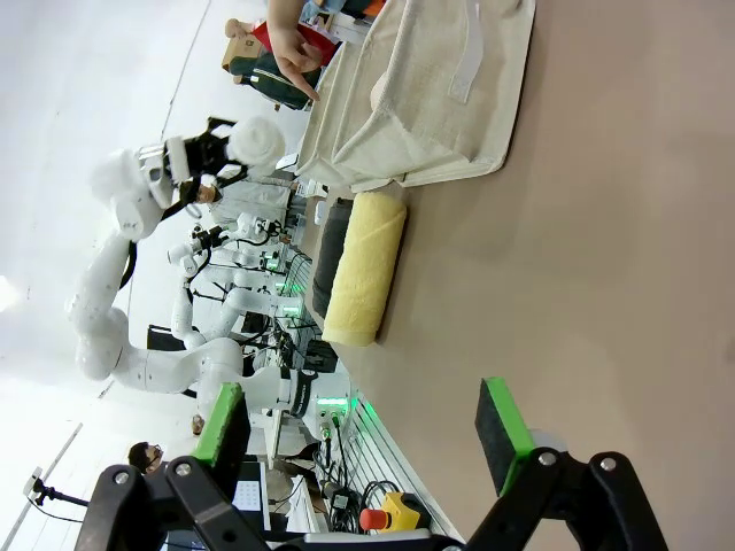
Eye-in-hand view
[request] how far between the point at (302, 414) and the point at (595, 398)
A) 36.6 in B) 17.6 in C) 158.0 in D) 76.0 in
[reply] A
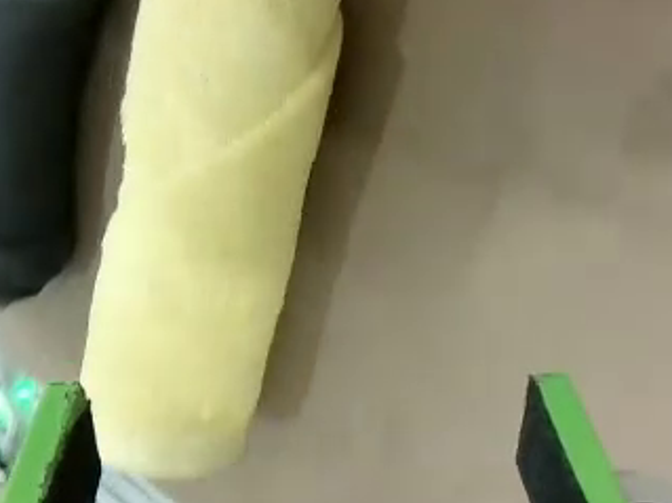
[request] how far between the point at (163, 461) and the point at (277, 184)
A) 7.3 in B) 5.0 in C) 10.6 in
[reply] B
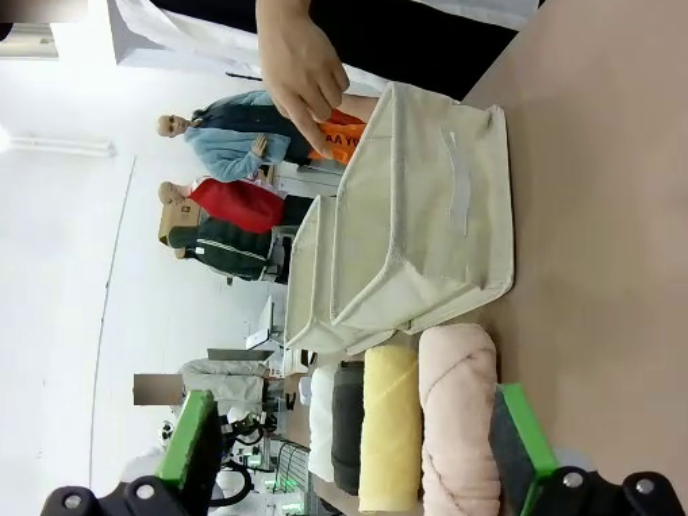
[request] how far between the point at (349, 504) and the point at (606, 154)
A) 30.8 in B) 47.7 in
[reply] A
